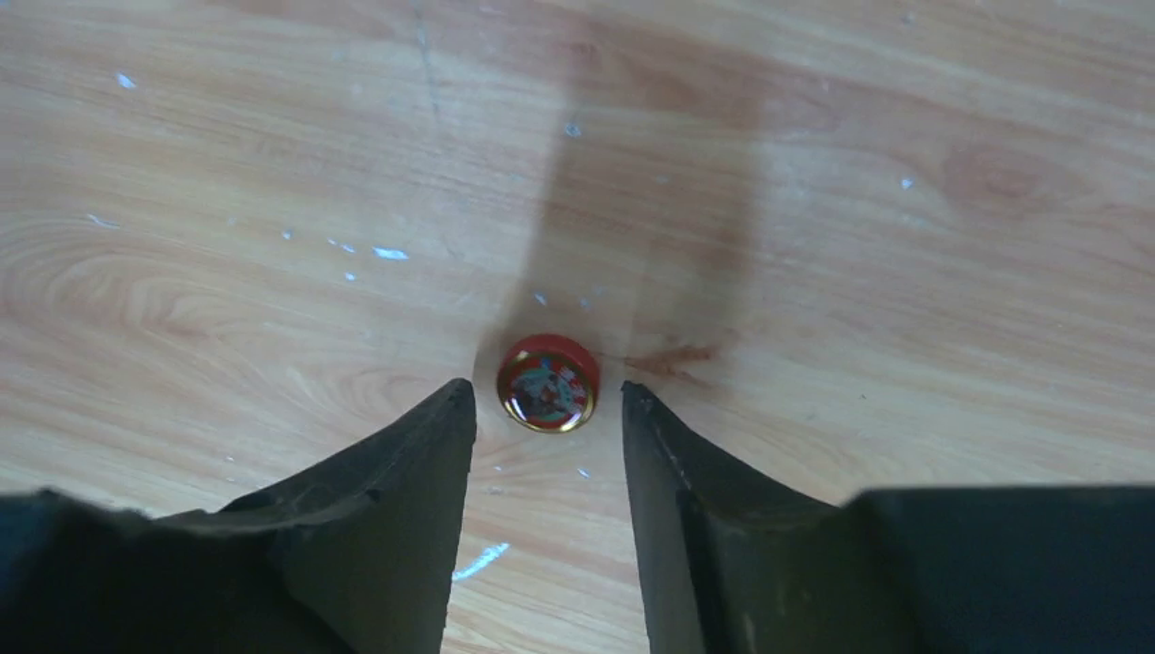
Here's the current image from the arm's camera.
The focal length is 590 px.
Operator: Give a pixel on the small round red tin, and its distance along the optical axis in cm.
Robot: 548,383, 14.3 cm
